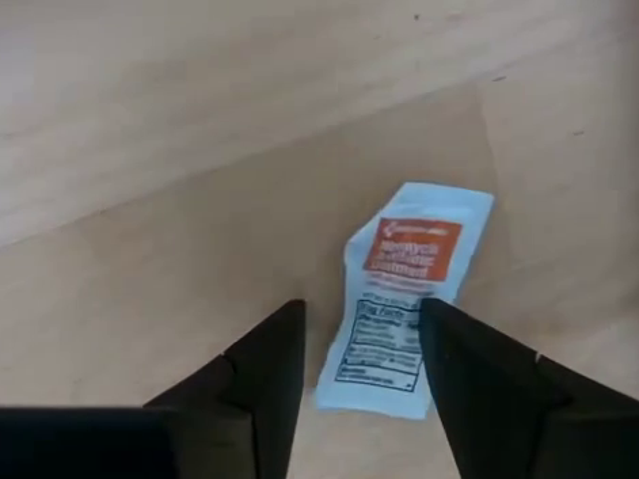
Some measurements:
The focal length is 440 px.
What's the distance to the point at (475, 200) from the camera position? 102 millimetres
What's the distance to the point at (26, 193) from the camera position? 94 millimetres
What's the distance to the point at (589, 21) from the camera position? 91 millimetres
